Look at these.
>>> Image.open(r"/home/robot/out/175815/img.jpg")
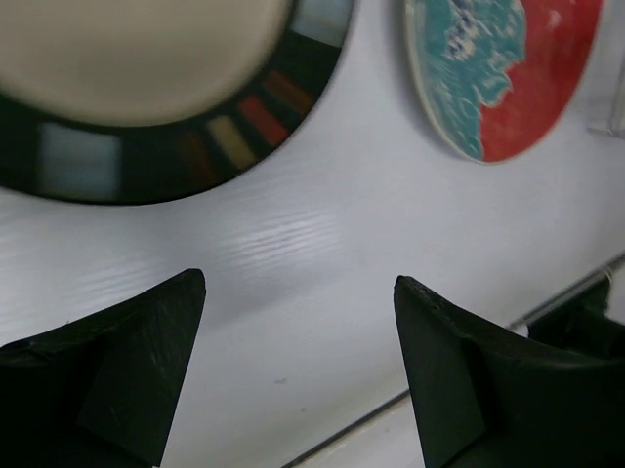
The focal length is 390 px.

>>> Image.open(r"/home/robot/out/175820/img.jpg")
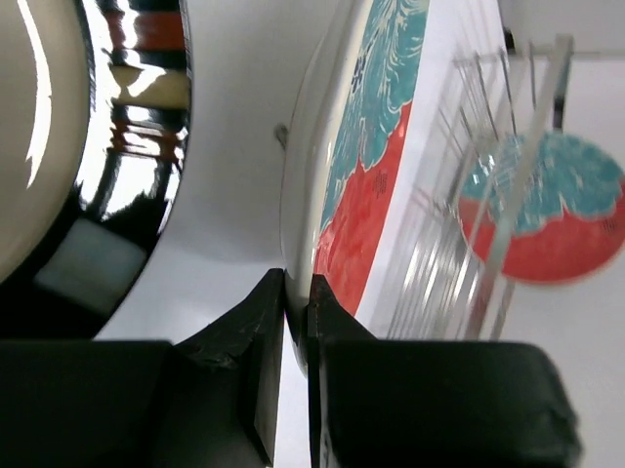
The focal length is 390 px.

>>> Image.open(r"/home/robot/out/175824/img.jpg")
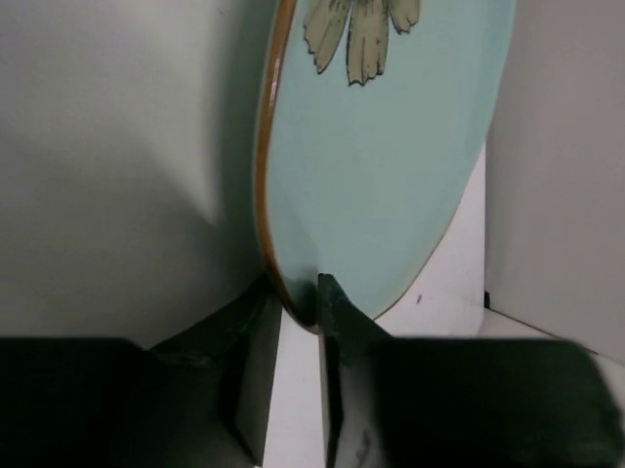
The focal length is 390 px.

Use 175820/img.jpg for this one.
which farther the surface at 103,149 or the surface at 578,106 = The surface at 578,106
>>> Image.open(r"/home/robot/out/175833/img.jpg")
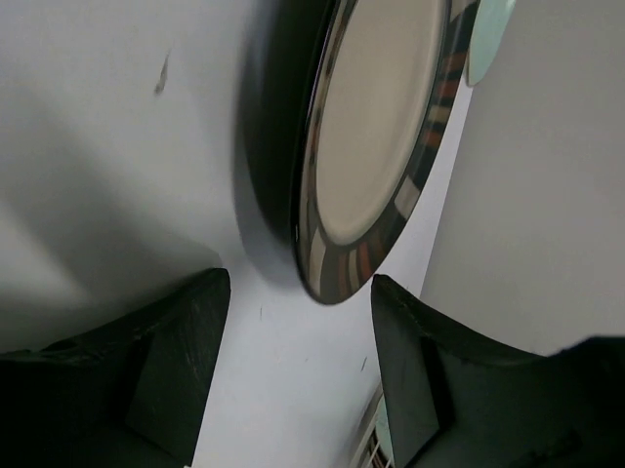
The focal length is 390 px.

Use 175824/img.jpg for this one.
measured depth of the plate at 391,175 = 18.4 centimetres
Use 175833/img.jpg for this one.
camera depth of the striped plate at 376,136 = 22.2 centimetres
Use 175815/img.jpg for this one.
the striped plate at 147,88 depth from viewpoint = 16.6 centimetres
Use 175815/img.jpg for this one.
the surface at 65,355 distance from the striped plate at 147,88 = 13.3 centimetres
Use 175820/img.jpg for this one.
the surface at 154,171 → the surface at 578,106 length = 74.7 centimetres
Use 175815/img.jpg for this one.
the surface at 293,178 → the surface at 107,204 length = 10.4 centimetres
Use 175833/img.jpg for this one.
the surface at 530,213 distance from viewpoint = 64.0 centimetres
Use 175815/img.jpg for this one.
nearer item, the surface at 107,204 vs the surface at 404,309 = The surface at 404,309
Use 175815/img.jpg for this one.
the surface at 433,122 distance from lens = 24.8 centimetres
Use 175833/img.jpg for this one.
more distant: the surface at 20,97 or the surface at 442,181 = The surface at 442,181
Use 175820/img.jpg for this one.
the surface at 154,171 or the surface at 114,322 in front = The surface at 154,171
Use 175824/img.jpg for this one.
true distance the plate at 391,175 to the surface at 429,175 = 4.7 centimetres
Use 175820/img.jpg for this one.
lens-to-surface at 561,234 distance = 51.9 centimetres
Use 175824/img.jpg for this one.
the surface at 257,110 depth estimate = 11.4 centimetres
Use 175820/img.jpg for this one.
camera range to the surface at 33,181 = 12.1 centimetres
